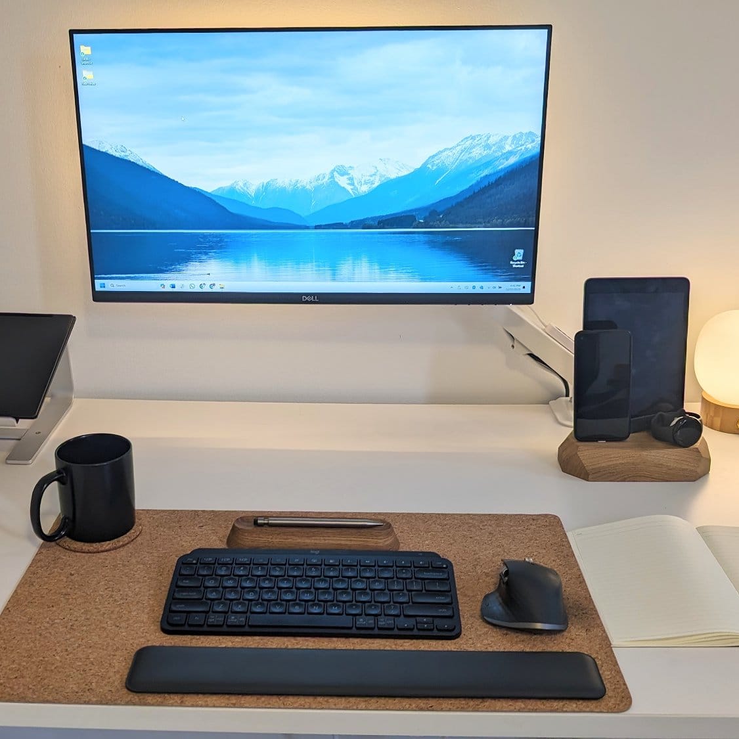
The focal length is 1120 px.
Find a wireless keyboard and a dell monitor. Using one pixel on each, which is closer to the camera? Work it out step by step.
Wireless keyboard: pixel (313, 594), depth ~ 112.6 cm
Dell monitor: pixel (313, 163), depth ~ 144.2 cm
Depths: 112.6 < 144.2
Closer: wireless keyboard
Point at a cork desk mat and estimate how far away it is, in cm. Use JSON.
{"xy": [131, 589], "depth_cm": 115.5}
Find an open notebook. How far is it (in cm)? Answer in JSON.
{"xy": [735, 586], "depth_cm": 115.1}
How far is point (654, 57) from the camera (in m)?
1.490
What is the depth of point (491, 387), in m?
1.672
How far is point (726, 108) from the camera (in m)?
1.511
